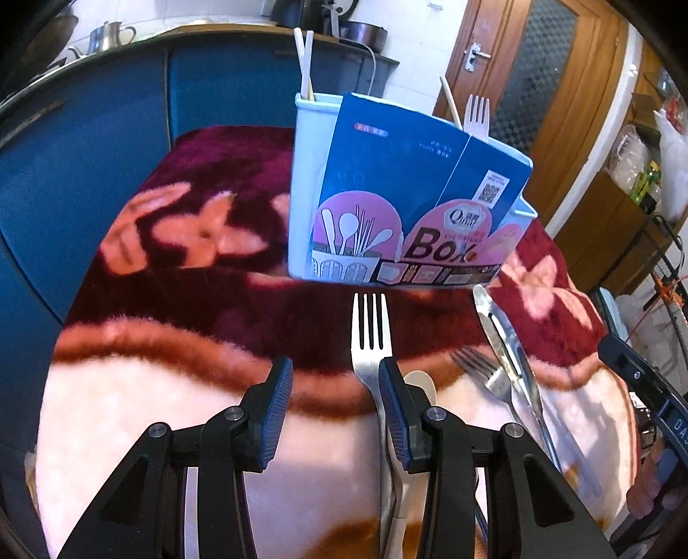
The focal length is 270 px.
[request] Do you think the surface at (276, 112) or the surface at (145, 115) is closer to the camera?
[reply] surface at (145, 115)
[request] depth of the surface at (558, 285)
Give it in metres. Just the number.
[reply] 0.274
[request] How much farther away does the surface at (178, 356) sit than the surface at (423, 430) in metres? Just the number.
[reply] 0.053
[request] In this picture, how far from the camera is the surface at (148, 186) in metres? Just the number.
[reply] 0.216
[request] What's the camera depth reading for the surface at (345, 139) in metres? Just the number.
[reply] 0.108
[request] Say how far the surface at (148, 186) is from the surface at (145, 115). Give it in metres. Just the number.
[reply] 0.255
